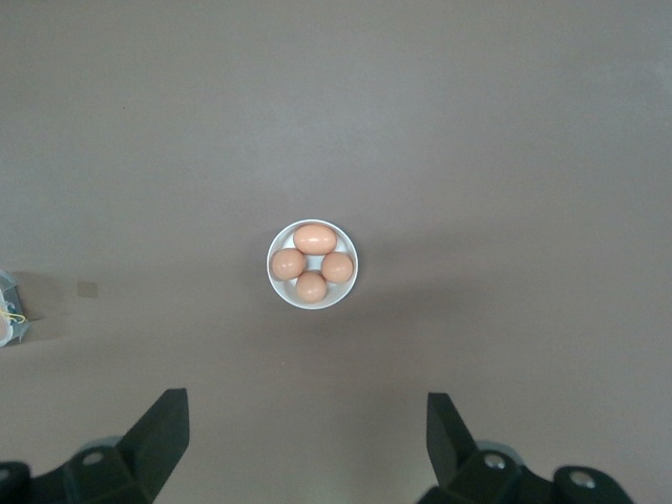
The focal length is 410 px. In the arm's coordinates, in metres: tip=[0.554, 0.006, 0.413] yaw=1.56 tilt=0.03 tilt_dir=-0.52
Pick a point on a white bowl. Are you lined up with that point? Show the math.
White bowl: at (311, 263)
Where the gripper would land: (331, 261)
Offset right in the picture ≈ -0.027 m
Offset up in the picture ≈ -0.006 m
Picture right, in the arm's axes = (cos(yaw), sin(yaw)) = (cos(1.56), sin(1.56)) = (0.011, 1.000)
Picture up, in the arm's axes = (-sin(yaw), cos(yaw)) = (-1.000, 0.011)
Move = offset right × picture right + offset up × picture up = -0.027 × (0.011, 1.000) + (-0.006) × (-1.000, 0.011) = (0.006, -0.027) m
New position = tip + move = (0.554, 0.006) + (0.006, -0.027) = (0.560, -0.021) m
Distance to move = √(0.006² + (-0.027)²) = 0.028 m
Lined up (within 0.02 m)? 0.028 ≥ 0.02, so no
